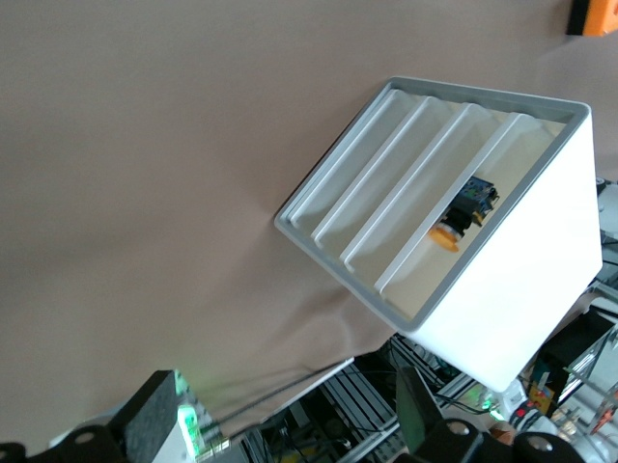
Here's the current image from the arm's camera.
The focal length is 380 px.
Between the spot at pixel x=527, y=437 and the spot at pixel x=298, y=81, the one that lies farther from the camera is the spot at pixel x=298, y=81.
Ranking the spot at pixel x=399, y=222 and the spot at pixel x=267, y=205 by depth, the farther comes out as the spot at pixel x=267, y=205.
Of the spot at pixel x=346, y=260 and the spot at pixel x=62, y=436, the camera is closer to the spot at pixel x=346, y=260.
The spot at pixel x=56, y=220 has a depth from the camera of 40.8 centimetres.
